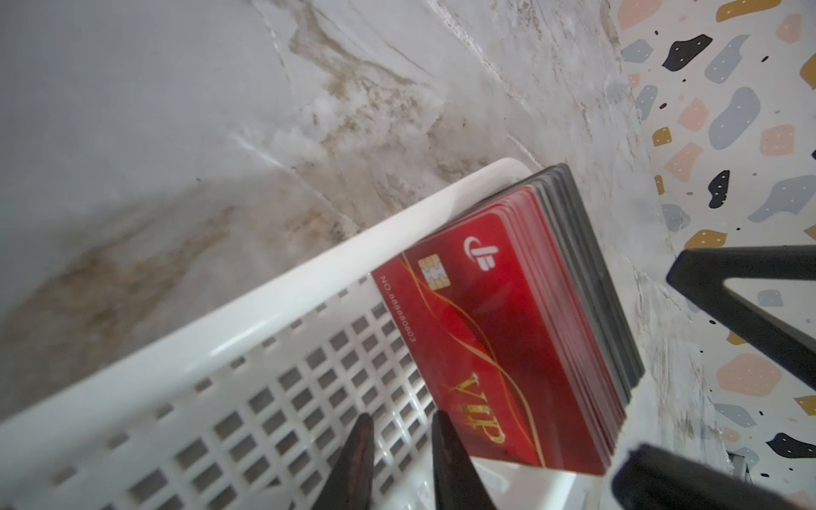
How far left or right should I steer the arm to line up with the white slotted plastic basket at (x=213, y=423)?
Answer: 0.050 m left.
